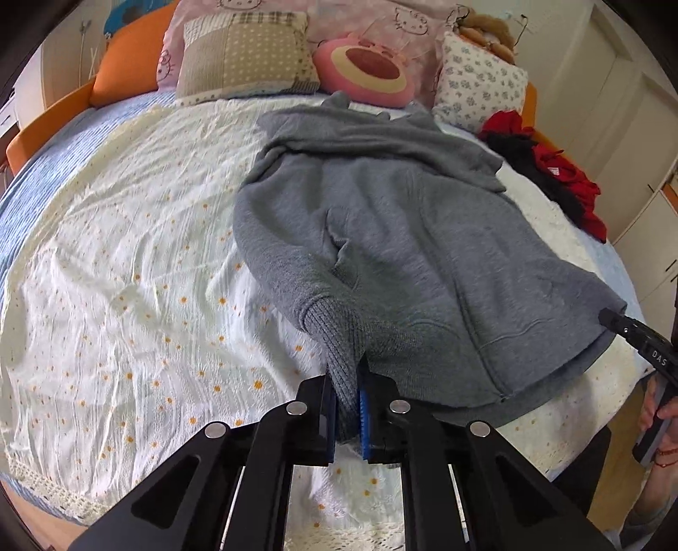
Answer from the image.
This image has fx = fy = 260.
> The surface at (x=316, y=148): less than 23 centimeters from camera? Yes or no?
No
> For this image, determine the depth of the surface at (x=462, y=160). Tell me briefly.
Its depth is about 38.5 centimeters.
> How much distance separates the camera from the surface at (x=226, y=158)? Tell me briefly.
Its depth is about 33.4 centimeters.
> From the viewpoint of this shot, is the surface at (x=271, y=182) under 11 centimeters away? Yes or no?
No
